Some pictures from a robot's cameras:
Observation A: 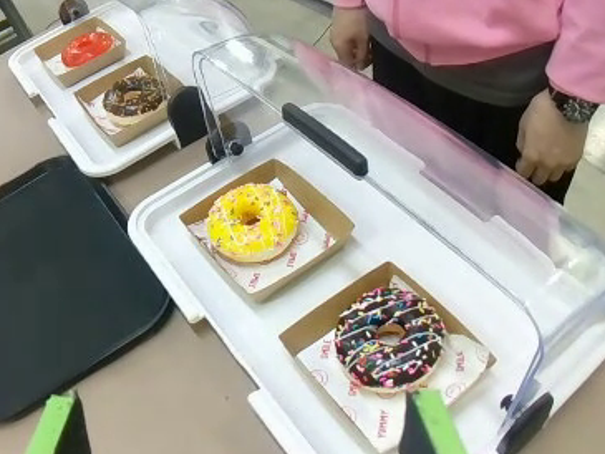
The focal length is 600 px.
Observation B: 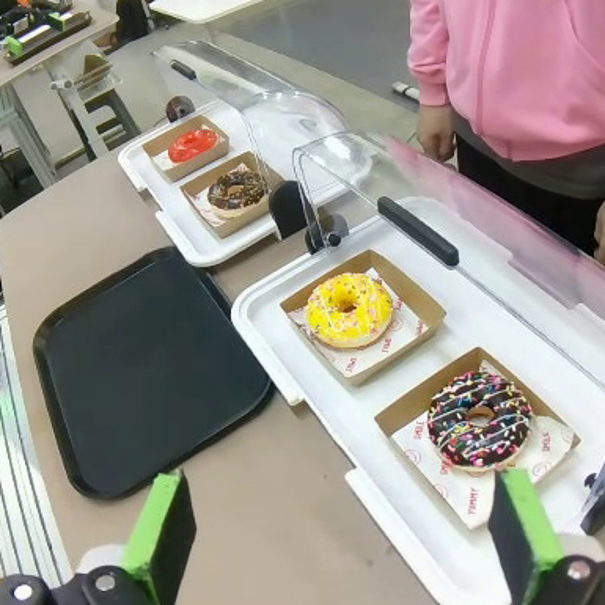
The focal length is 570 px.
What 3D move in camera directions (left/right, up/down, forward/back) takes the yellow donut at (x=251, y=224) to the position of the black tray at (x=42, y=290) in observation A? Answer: 235mm to the left, 76mm down and 42mm forward
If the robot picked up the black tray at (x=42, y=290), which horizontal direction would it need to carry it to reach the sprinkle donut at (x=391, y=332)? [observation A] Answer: right
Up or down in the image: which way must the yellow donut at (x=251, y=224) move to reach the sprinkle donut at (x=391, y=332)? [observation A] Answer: down
